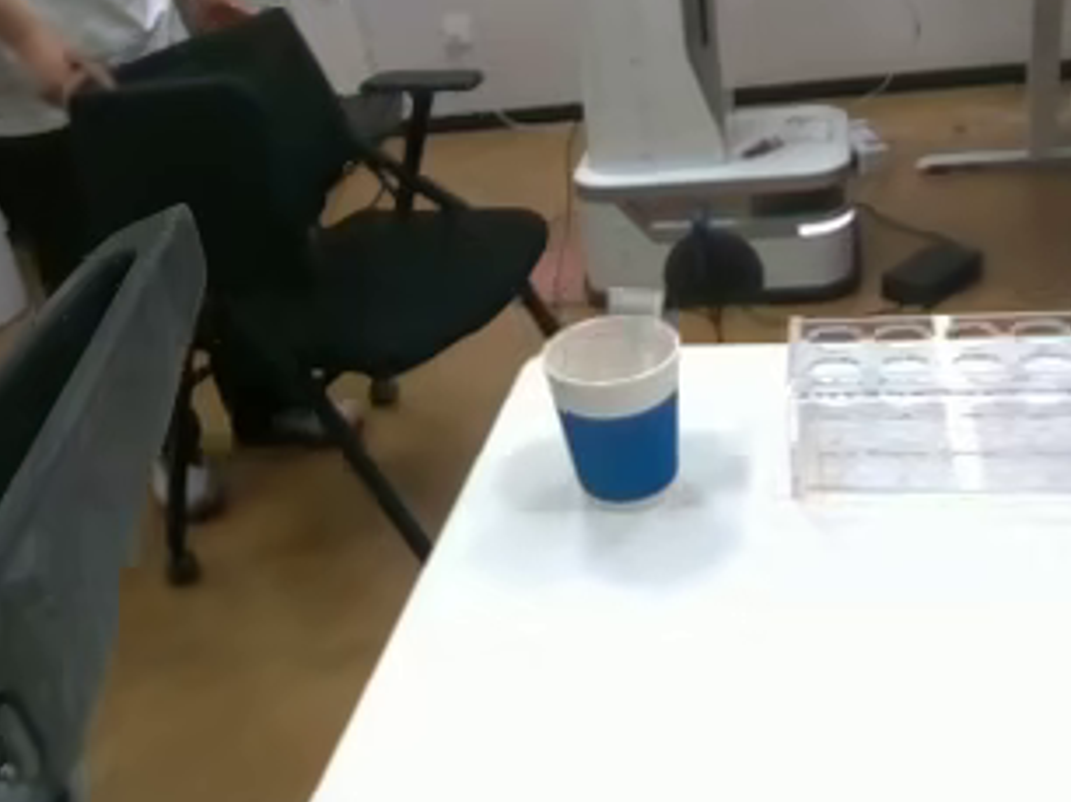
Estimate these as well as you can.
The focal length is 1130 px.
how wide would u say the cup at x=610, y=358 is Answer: 65 millimetres.
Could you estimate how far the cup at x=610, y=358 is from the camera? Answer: 659 millimetres.
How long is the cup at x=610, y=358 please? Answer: 107 millimetres.
